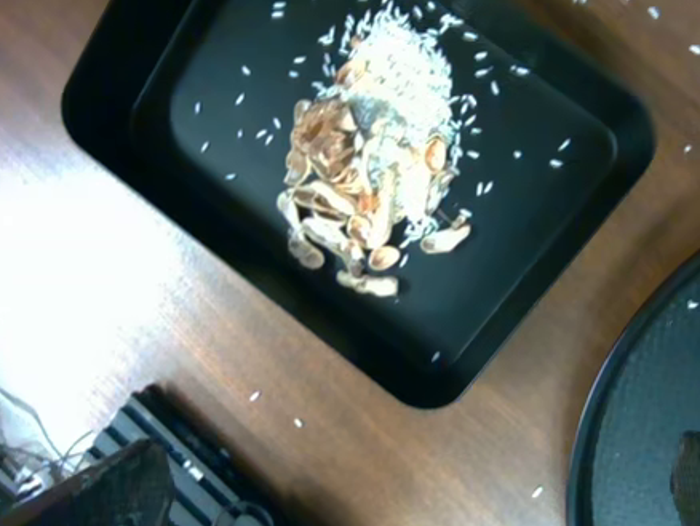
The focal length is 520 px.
How far laterally do the gripper fingers have to travel to be aligned with the shallow black rectangular tray at (x=553, y=216) in m?
0.070 m to the right

Would the shallow black rectangular tray at (x=553, y=216) remain out ahead of the end effector after it moves 0.28 m forward? (yes/no)
No

